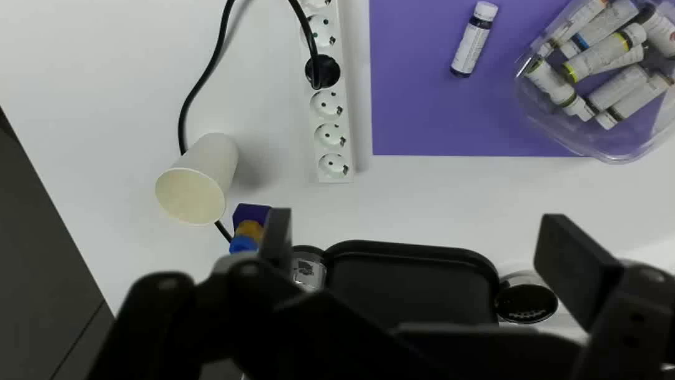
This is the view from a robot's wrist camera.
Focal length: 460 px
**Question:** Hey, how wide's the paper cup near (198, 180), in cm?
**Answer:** about 7.4 centimeters

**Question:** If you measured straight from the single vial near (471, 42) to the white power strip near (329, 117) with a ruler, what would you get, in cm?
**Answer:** about 17.8 centimeters

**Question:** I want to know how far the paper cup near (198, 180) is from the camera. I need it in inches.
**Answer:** about 21.3 inches

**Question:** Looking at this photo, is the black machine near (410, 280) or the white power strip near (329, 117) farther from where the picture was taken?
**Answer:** the black machine

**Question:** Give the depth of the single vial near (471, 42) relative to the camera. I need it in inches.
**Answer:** about 19.1 inches

